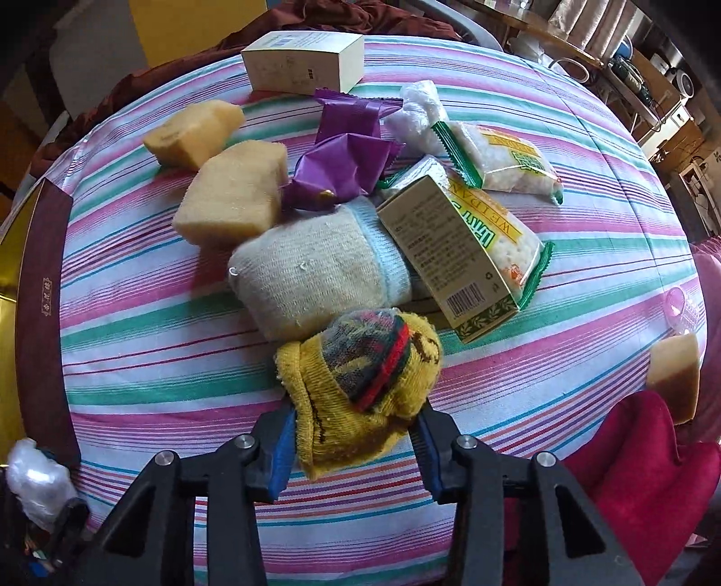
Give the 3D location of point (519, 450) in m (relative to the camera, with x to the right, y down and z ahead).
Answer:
(0.096, 0.079, 0.126)

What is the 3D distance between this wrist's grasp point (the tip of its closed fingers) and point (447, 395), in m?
0.05

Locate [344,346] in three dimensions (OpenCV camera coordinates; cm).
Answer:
(-0.3, 1.1, 9.3)

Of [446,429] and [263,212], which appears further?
[263,212]

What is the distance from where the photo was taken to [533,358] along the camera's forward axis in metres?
0.14

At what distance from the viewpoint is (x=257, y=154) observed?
131mm

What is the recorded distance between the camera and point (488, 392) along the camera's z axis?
0.440 feet

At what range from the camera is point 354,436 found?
0.297 feet

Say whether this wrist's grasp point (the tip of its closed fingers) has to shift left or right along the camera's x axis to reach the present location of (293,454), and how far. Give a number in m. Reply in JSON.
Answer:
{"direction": "left", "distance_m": 0.023}

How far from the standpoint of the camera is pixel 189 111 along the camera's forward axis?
0.15m

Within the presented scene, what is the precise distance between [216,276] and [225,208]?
46 mm

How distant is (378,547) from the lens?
0.368 feet

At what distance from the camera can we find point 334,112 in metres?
0.13

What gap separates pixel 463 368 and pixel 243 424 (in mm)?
120

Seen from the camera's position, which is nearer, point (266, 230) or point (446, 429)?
point (446, 429)

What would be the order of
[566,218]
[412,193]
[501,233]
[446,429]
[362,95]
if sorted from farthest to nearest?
[362,95] → [566,218] → [501,233] → [412,193] → [446,429]

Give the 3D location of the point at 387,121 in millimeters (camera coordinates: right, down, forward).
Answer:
(23, -131, 154)

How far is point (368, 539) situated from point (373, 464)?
1.89 inches

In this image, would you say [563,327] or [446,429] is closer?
[446,429]

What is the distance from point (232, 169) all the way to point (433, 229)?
4.36 inches

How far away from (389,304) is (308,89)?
210mm

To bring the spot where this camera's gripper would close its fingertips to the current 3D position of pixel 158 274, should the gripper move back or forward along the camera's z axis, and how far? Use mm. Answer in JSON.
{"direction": "forward", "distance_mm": 20}

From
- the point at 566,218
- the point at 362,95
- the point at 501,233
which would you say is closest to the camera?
the point at 501,233

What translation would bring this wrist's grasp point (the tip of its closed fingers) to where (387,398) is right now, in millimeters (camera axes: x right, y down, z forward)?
(10, -9, -42)

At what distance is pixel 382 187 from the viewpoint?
5.61 inches

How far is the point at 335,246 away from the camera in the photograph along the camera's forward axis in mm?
109

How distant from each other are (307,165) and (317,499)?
0.17m
